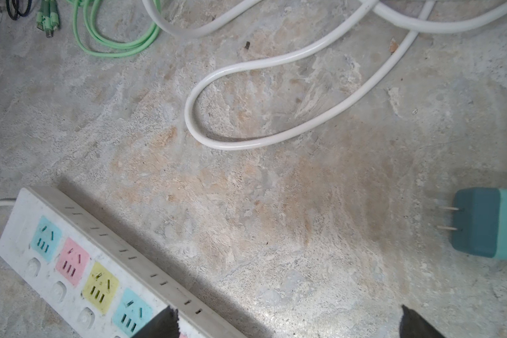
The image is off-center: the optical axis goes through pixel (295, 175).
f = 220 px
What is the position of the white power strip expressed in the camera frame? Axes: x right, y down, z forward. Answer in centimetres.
(-17.6, 7.3, 20.7)
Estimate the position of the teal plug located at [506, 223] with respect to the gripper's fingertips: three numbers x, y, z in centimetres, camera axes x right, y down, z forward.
(13.5, -3.5, 4.1)
